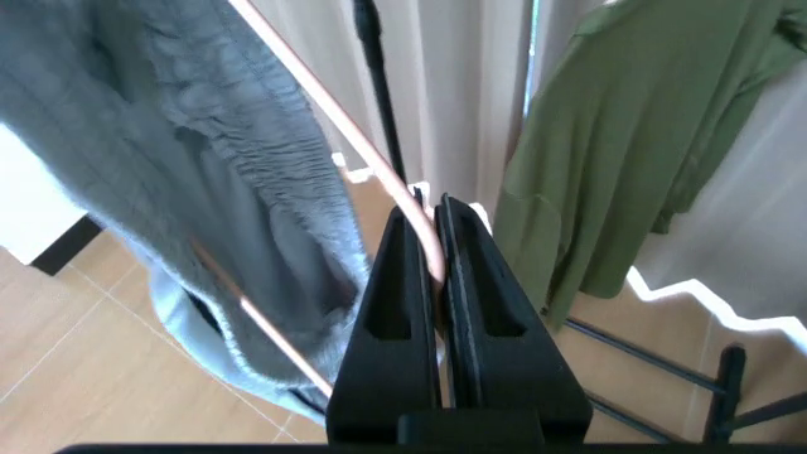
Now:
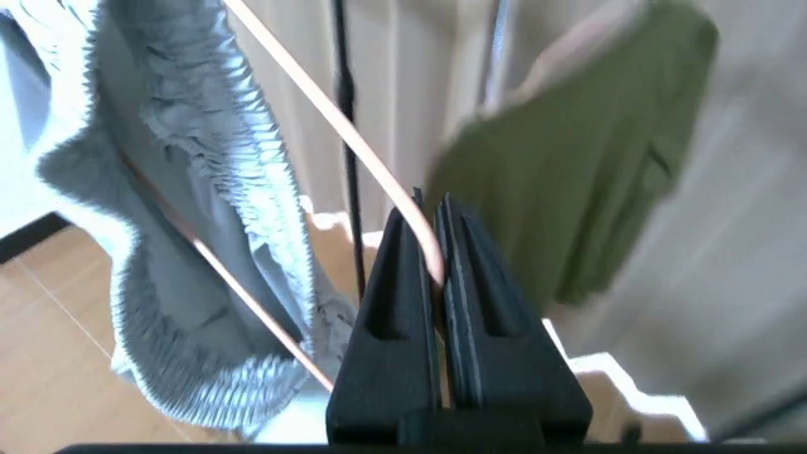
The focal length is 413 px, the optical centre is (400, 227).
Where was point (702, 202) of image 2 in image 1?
out of view
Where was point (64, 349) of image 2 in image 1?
[133, 346]
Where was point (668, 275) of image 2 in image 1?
[778, 180]
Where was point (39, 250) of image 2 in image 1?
[87, 253]
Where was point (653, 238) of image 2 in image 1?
[760, 139]
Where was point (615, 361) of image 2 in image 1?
[706, 287]
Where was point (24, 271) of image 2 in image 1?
[78, 275]
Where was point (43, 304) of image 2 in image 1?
[103, 305]
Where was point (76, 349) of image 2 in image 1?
[143, 344]
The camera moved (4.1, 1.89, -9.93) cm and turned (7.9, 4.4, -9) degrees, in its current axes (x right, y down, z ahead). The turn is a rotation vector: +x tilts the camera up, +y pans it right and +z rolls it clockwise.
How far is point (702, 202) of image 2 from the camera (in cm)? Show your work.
Same point in image 1: out of view, so can't triangulate
Depth by eye ~ 73.4 cm
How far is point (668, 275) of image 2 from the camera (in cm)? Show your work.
Same point in image 1: (778, 180)
Lens distortion: small
Without the rotation = (778, 180) rotated by (-7.9, -4.4, 9) degrees = (723, 292)
Shift in x = 723 - 668 = 55 px
Pixels from centre = 723 - 400 = 323 px
Depth = (focal length * move right - pixels from centre * move ahead) / shift = (413 * 4.1 - 323 * (-9.93)) / 55 = (1693.3 - (-3207.39)) / 55 = 4900.69 / 55 = 89.1 cm
